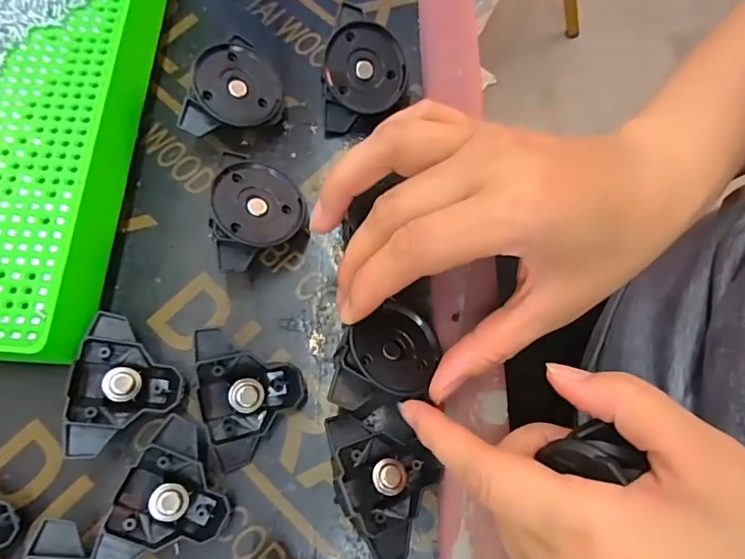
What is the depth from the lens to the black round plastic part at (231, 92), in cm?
25.9
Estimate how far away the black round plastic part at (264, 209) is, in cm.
24.3
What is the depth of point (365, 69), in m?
0.25
